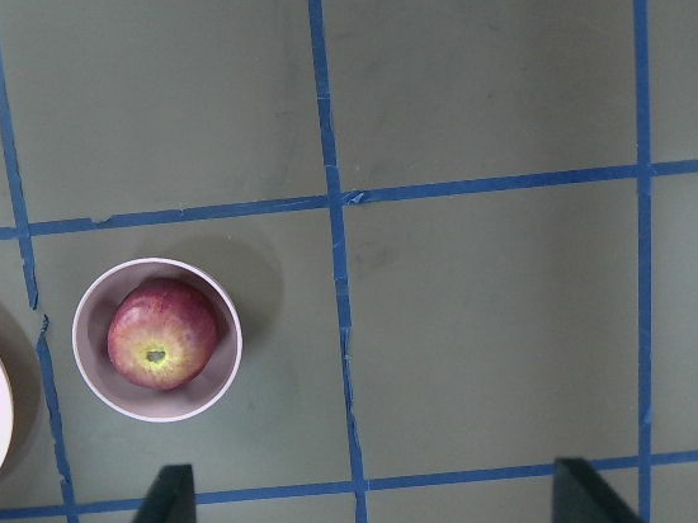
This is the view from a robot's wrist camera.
Q1. How far must I translate sideways so my jaws align with the bowl at (189, 400) (centimetres)?
A1. 12 cm to the left.

Q2. how far ahead along the gripper direction is the apple
Answer in centimetres.
A2. 24 cm.

Q3. How much left-right adjustment before the fingers are lined up with the apple (centimetres)?
A3. 12 cm to the left.

Q4. how far forward along the approach axis is the bowl at (189, 400) relative to the finger tips
Answer in centimetres.
A4. 27 cm.

